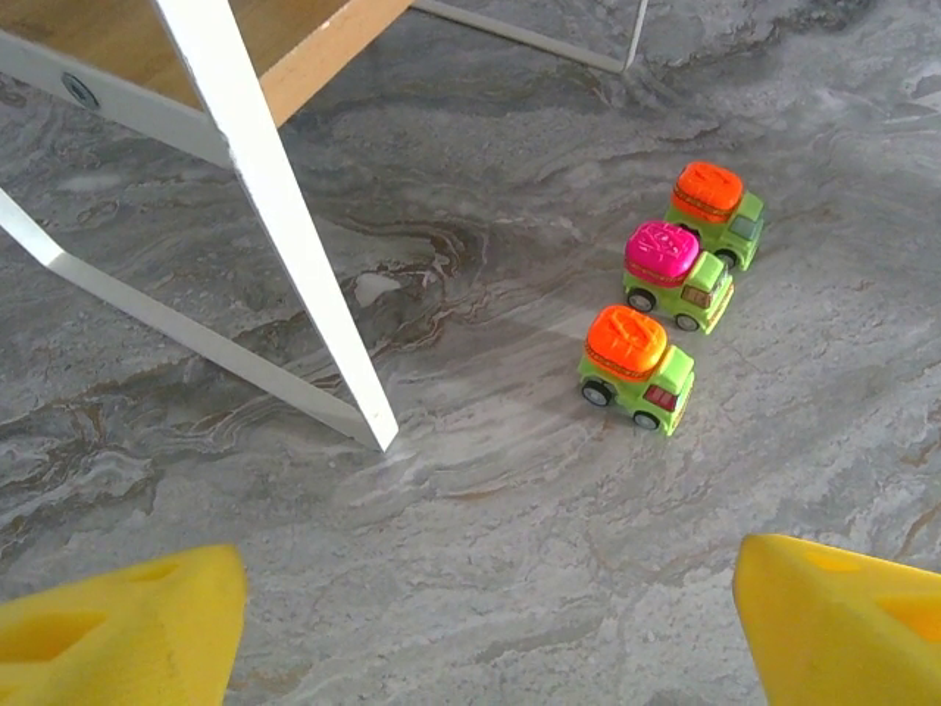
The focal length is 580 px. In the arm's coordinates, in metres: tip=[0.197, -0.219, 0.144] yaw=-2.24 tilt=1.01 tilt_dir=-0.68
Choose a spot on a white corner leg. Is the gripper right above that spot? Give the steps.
White corner leg: at (200, 28)
Where the gripper would land: (480, 649)
Gap right in the image ≈ -0.043 m
Gap up in the image ≈ 0.068 m
Image right, in the arm's axes = (cos(yaw), sin(yaw)) = (cos(-2.24), sin(-2.24)) = (-0.620, -0.784)
Image up, in the arm's axes = (-sin(yaw), cos(yaw)) = (0.784, -0.620)
Move = gap right × image right + gap up × image up = -0.043 × (-0.620, -0.784) + 0.068 × (0.784, -0.620) = (0.080, -0.008) m
New position = tip + move = (0.197, -0.219) + (0.080, -0.008) = (0.277, -0.227) m
Length of the move = √(0.080² + (-0.008)²) = 0.080 m
Lined up (within 0.02 m)? 0.080 ≥ 0.02, so no
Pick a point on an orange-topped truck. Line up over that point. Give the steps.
Orange-topped truck: at (713, 205)
Where the gripper would land: (480, 649)
Gap right in the image ≈ 0.106 m
Gap up in the image ≈ 0.180 m
Image right, in the arm's axes = (cos(yaw), sin(yaw)) = (cos(-2.24), sin(-2.24)) = (-0.620, -0.784)
Image up, in the arm's axes = (-sin(yaw), cos(yaw)) = (0.784, -0.620)
Move = gap right × image right + gap up × image up = 0.106 × (-0.620, -0.784) + 0.180 × (0.784, -0.620) = (0.075, -0.195) m
New position = tip + move = (0.197, -0.219) + (0.075, -0.195) = (0.272, -0.414) m
Length of the move = √(0.075² + (-0.195)²) = 0.209 m
Lined up before moving (within 0.02 m)? 0.209 ≥ 0.02, so no
